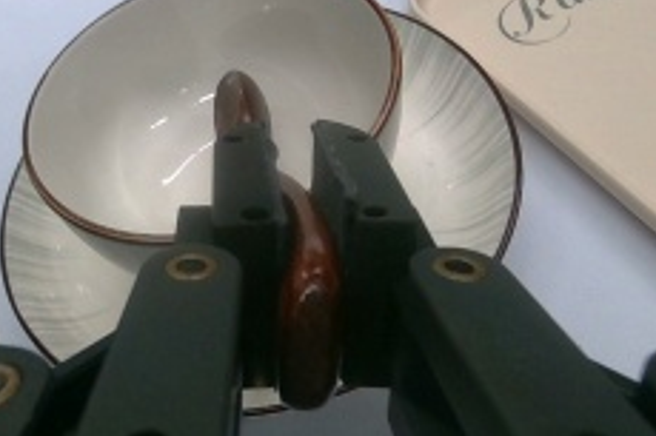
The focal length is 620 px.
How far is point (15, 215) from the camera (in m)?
0.228
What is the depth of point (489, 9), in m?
0.280
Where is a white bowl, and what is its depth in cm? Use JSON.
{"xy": [275, 21], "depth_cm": 21.7}
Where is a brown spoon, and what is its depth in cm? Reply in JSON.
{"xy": [309, 300], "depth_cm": 8.6}
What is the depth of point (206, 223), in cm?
9.5
